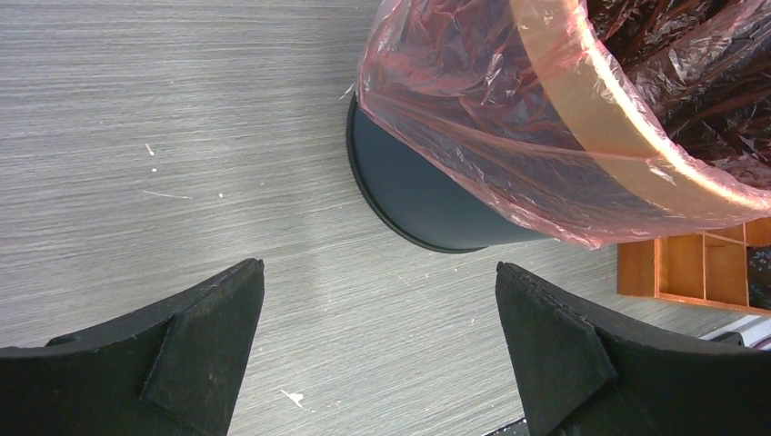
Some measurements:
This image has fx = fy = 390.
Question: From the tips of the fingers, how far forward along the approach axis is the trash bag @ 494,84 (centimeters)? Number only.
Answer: 8.0

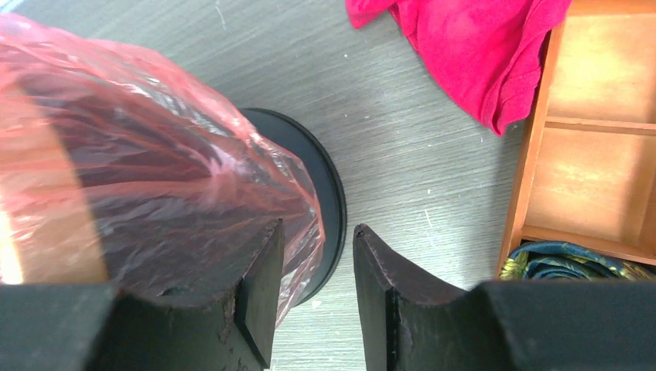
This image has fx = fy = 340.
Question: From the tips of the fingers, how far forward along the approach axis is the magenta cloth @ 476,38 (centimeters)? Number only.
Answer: 16.5

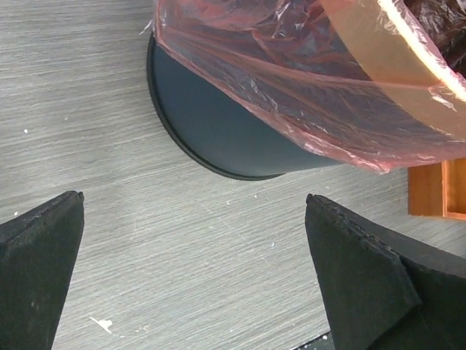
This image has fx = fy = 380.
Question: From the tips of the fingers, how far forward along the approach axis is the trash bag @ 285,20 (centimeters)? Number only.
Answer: 8.0

